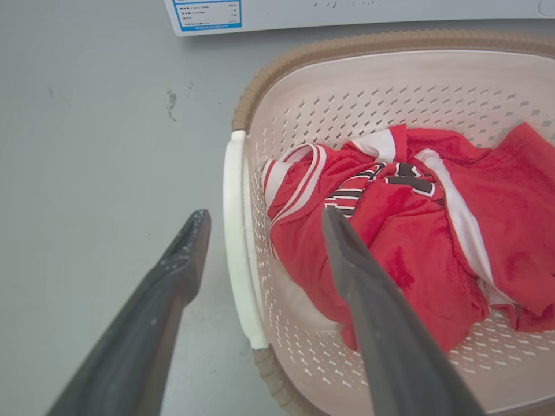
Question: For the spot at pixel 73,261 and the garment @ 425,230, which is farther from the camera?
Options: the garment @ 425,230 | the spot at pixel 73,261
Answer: the spot at pixel 73,261

